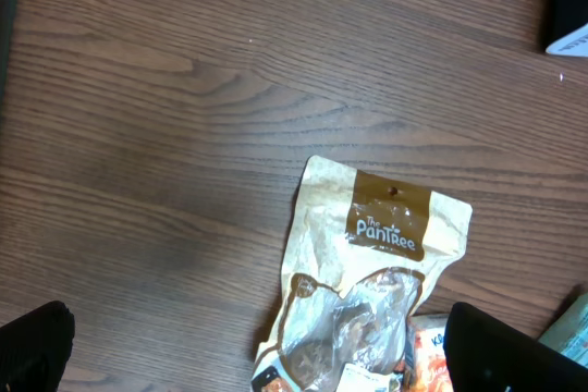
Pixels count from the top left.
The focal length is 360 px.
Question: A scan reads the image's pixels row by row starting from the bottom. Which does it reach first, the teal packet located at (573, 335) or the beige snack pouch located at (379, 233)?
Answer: the teal packet

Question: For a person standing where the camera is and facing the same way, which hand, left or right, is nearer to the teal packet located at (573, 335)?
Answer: right

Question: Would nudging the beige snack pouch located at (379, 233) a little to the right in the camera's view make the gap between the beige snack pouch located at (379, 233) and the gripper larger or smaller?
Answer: larger

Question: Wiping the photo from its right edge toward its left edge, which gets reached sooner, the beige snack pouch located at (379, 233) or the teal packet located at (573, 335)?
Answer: the teal packet

